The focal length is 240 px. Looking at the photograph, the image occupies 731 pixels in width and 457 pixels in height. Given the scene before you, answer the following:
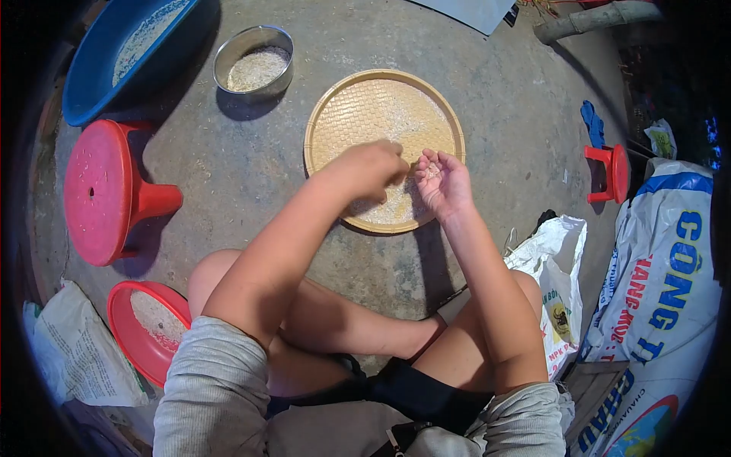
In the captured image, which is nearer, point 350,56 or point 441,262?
point 350,56

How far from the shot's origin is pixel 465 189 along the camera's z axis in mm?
302

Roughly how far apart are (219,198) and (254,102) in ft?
0.545

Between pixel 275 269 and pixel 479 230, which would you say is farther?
pixel 479 230

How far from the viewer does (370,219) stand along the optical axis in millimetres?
379

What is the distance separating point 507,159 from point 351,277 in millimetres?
410

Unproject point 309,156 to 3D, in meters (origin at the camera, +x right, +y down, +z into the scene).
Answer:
(-0.090, -0.104, 0.326)

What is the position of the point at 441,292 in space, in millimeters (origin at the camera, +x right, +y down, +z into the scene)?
(147, 136, 464)

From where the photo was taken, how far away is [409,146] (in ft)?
1.224

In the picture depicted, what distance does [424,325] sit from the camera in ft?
1.364

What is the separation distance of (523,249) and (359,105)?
48.2 cm

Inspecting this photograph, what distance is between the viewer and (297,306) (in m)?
0.291

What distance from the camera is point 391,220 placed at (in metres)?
0.390

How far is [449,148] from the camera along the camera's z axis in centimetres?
39.1

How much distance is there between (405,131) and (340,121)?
4.31 inches

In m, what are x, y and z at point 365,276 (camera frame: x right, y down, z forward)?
(-0.010, 0.088, 0.413)

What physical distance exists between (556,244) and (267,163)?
679 millimetres

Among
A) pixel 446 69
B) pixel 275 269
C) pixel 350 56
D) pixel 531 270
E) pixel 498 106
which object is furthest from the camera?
pixel 531 270

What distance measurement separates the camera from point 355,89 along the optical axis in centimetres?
33.3

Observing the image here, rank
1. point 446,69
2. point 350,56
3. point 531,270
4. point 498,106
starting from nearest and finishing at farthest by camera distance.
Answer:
point 350,56, point 446,69, point 498,106, point 531,270

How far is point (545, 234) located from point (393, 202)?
41.3 cm

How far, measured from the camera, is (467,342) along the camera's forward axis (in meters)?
0.313

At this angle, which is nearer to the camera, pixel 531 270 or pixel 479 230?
pixel 479 230
